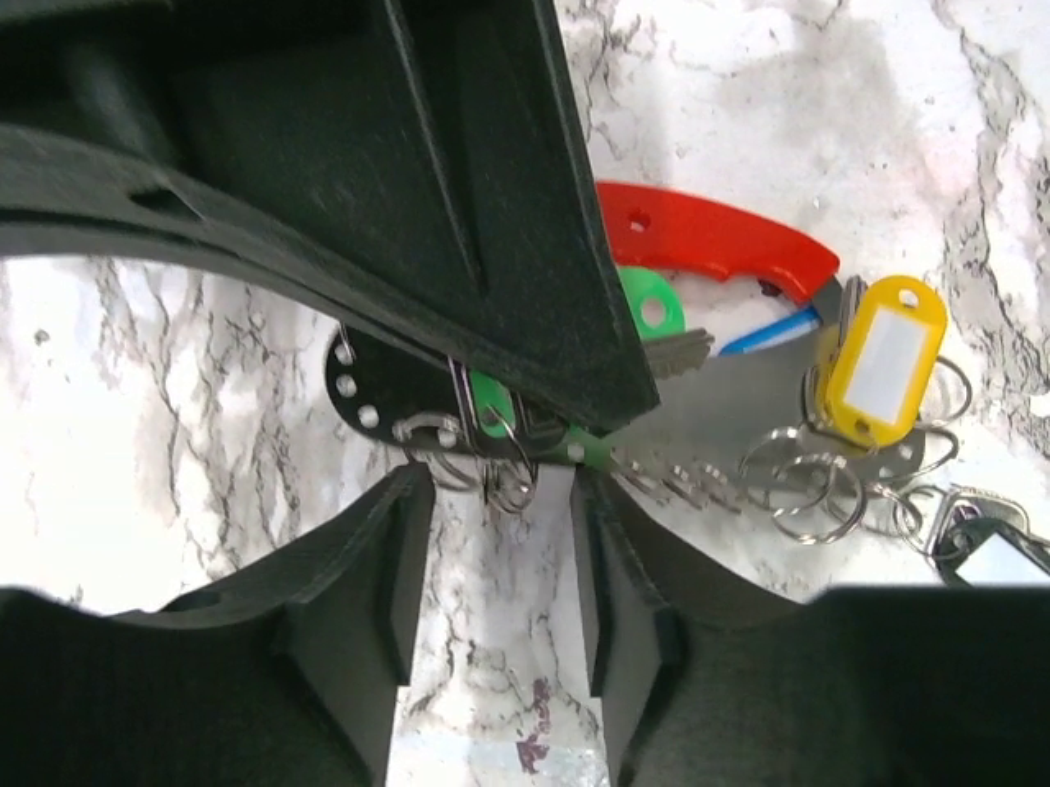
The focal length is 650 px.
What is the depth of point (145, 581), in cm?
22.1
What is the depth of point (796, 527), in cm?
17.6
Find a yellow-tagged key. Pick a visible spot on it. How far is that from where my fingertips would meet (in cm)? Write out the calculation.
Where the fingertips would meet: at (501, 483), depth: about 14.9 cm
Yellow-tagged key: at (888, 356), depth: about 16.0 cm
Ahead = object depth - fingertip depth = 16.0 - 14.9 = 1.1 cm
Right of the fingertips: about 9.6 cm
Down from the fingertips: about -3.0 cm
Straight-line distance = sqrt(ahead^2 + right^2 + down^2) = sqrt(1.1^2 + 9.6^2 + (-3.0)^2) = 10.1 cm
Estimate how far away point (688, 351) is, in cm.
12.4
